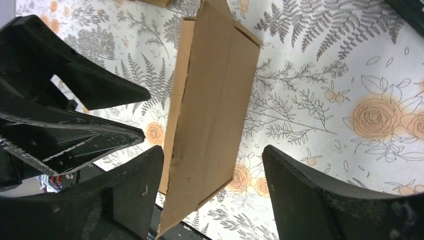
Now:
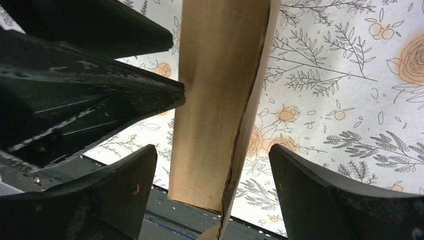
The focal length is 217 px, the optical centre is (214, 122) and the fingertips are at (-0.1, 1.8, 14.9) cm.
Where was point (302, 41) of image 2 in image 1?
[276, 101]
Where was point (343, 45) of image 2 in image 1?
[307, 106]
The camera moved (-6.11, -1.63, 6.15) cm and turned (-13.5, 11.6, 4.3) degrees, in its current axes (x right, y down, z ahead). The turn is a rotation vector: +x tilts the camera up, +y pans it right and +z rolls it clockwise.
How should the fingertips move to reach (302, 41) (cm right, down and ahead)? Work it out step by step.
Same point in image 1: (276, 101)
Lens distortion: small
Corrected for the turn = (276, 101) rotated by (13.5, -11.6, -4.3) degrees = (229, 46)
Parallax in x = 229 − 302 = -73 px
Pixels from centre = 229 − 214 = 15 px
Depth = (focal length × move right − pixels from centre × move ahead) / parallax = (217 × (-6.11) − 15 × 6.15) / (-73) = (-1325.87 − 92.25) / (-73) = -1418.12 / (-73) = 19.4 cm
Right of the camera ≈ 8.0 cm
Down from the camera ≈ -7.4 cm
Offset = (right, down, depth) − fingertips = (8.0, -7.4, 19.4) − (-0.1, 1.8, 14.9) = (8.1, -9.2, 4.5) cm
Would closing now pinch that exact spot? no
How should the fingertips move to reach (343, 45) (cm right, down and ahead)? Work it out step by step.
Same point in image 1: (307, 106)
Lens distortion: small
Corrected for the turn = (307, 106) rotated by (13.5, -11.6, -4.3) degrees = (258, 50)
Parallax in x = 258 − 343 = -85 px
Pixels from centre = 258 − 214 = 44 px
Depth = (focal length × move right − pixels from centre × move ahead) / parallax = (217 × (-6.11) − 44 × 6.15) / (-85) = (-1325.87 − 270.6) / (-85) = -1596.47 / (-85) = 18.8 cm
Right of the camera = (x − centre x) × depth / focal length = (343 − 214) × 18.8 / 217 = 11.2 cm
Down from the camera = (y − centre y) × depth / focal length = (45 − 122) × 18.8 / 217 = -6.7 cm
Offset = (right, down, depth) − fingertips = (11.2, -6.7, 18.8) − (-0.1, 1.8, 14.9) = (11.3, -8.5, 3.9) cm
Would closing now pinch that exact spot? no
